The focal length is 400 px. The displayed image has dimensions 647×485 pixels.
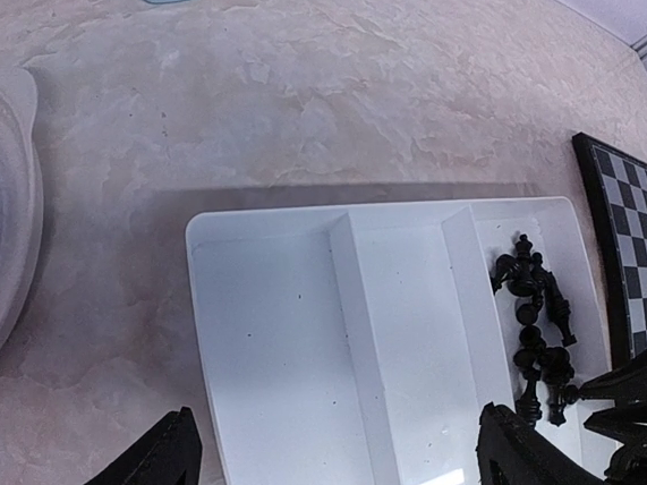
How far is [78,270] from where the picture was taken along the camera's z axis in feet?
0.585

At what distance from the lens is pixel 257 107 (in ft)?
0.783

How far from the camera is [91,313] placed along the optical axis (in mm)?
175

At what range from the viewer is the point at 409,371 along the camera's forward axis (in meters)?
0.219

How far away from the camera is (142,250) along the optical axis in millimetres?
193

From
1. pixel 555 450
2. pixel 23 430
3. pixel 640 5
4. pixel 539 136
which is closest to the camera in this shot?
pixel 555 450

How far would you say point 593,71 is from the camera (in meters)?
0.431

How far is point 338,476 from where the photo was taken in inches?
7.46

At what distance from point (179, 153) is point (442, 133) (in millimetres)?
187

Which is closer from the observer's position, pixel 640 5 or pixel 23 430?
pixel 23 430

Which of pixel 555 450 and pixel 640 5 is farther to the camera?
pixel 640 5

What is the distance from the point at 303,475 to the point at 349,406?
0.149ft

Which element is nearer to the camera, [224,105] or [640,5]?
[224,105]

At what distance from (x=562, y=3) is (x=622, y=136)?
0.300 metres

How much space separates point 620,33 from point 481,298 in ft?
2.487

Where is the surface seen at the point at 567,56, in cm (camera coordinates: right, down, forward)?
(31.5, -24.1, 41.2)

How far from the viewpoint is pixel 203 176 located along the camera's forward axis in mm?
215

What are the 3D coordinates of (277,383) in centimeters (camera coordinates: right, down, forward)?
(-2.4, 7.2, 19.6)

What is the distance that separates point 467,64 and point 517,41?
0.387ft

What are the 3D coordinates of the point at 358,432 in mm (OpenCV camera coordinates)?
(19, 103, 201)

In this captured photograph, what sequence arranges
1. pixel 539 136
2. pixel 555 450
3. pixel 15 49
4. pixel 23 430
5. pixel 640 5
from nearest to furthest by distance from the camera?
pixel 555 450 < pixel 23 430 < pixel 15 49 < pixel 539 136 < pixel 640 5

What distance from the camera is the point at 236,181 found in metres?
0.220

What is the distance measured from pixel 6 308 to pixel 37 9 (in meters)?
0.218
